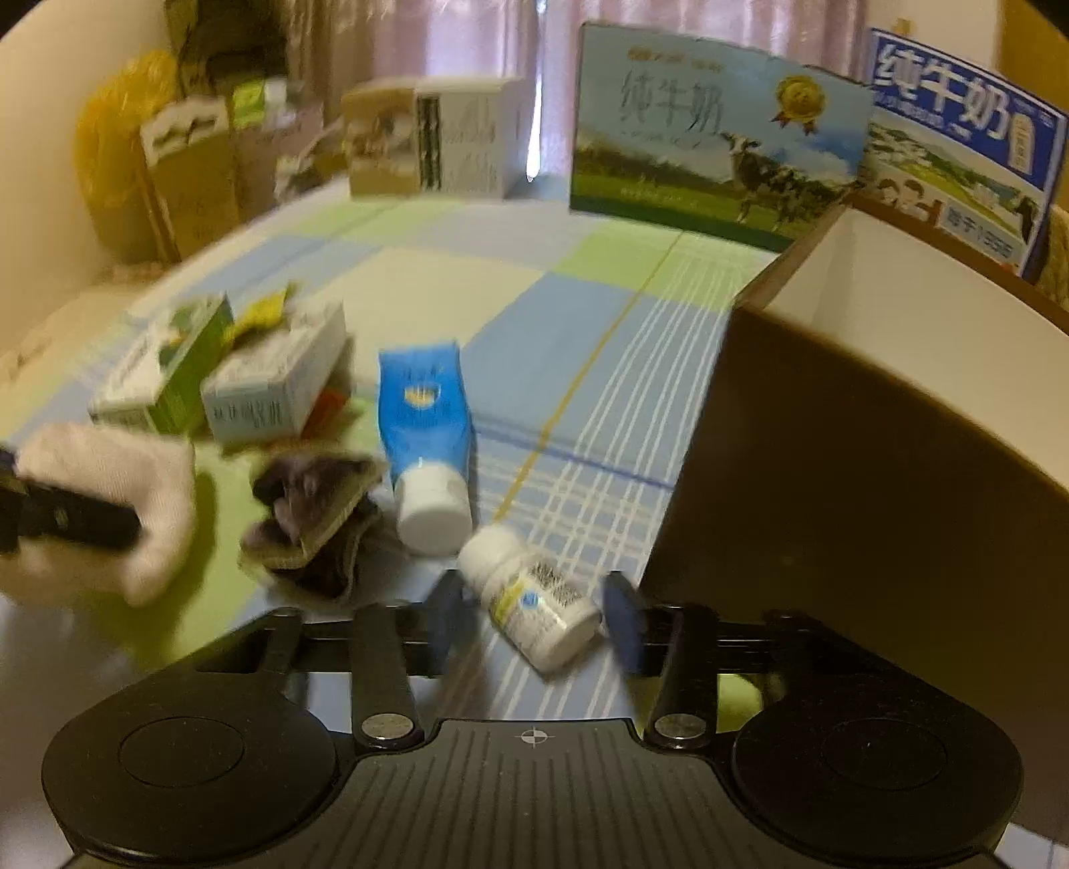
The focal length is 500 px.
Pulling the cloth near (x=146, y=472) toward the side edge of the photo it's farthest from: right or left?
right
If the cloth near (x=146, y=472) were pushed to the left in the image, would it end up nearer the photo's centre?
no
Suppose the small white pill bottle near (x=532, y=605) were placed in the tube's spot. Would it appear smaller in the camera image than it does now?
yes
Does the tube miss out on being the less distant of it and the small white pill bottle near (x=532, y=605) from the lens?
yes
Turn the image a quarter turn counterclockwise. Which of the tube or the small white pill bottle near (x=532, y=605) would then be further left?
the tube
